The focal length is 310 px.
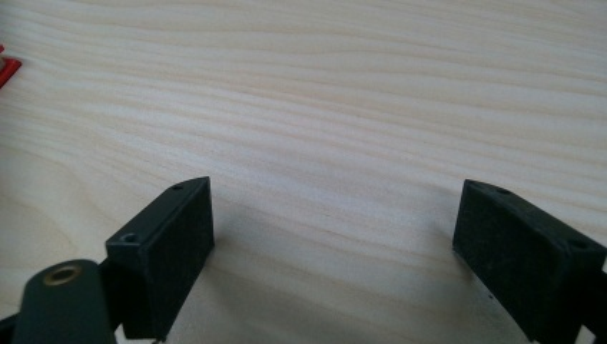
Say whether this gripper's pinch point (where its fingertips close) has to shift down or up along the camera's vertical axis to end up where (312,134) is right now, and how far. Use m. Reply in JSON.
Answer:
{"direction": "up", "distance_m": 0.021}

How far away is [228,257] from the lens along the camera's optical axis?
9.9cm

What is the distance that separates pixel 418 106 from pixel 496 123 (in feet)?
0.102

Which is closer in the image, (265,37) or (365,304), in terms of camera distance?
(365,304)

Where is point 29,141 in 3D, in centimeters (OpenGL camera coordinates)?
(-10.7, 1.2, -12.1)

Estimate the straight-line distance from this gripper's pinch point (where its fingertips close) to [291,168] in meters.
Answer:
0.015

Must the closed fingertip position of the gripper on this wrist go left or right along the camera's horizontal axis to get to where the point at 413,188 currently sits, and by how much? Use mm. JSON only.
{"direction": "right", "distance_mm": 30}

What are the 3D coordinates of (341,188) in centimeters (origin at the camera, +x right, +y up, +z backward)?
(1.4, -0.6, -11.1)

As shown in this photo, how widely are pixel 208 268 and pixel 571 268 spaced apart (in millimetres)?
90

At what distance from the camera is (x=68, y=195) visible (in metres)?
0.109

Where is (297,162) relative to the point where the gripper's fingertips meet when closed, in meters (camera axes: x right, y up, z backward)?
(-0.011, 0.010, -0.004)

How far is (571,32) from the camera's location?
0.152 meters

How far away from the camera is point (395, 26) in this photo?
0.155 m

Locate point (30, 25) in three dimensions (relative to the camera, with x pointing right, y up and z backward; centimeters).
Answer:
(-13.6, 7.3, -15.5)

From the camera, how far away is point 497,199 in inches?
2.81

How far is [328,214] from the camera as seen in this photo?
0.106 meters

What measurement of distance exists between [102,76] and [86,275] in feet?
0.377

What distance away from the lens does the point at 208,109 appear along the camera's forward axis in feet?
0.422

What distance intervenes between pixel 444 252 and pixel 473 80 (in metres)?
0.081

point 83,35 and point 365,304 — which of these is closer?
point 365,304

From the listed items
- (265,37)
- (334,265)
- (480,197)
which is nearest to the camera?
(480,197)

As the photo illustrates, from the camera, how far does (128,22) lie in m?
0.157

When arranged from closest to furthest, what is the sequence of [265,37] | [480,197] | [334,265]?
[480,197], [334,265], [265,37]

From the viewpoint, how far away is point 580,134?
0.401 feet

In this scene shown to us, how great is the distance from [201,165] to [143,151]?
24 mm

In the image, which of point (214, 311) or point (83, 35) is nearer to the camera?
point (214, 311)
